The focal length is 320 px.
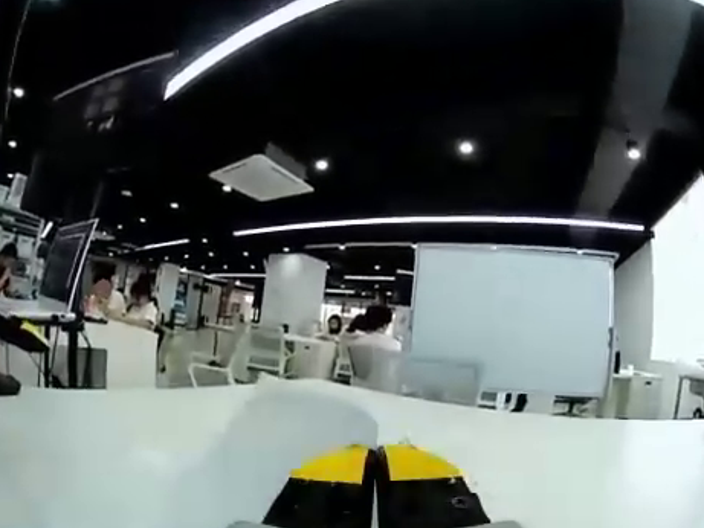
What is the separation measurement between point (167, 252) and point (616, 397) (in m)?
6.70

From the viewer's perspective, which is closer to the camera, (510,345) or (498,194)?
(510,345)

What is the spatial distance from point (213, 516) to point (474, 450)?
0.47 meters

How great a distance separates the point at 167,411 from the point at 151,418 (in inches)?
2.47

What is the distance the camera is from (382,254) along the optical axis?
482.5 cm

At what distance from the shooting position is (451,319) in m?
1.25

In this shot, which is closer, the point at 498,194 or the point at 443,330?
the point at 443,330

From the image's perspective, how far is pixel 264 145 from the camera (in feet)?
10.06

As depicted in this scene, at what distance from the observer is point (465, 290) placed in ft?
4.14

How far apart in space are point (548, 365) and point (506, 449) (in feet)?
2.50

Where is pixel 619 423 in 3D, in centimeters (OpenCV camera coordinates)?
(76.2, 43.2, 59.2)

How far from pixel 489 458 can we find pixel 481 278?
89.7 centimetres

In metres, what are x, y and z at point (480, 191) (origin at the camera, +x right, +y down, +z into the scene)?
(1.577, -0.941, 3.730)

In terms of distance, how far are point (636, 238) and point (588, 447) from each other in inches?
194.75

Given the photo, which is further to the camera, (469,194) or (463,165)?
(469,194)

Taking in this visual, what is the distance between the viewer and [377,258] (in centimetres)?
484.2

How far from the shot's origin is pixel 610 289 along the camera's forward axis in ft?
3.40

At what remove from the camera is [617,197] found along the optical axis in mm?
2878

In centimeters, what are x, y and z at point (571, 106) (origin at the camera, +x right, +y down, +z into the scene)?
(178.4, -140.8, 199.7)

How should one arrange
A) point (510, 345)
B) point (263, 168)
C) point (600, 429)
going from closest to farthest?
point (600, 429) → point (510, 345) → point (263, 168)

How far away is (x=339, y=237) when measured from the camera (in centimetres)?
498.8

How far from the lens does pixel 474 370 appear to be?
1.00 m

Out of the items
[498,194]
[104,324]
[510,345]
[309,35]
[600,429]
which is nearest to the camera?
[600,429]
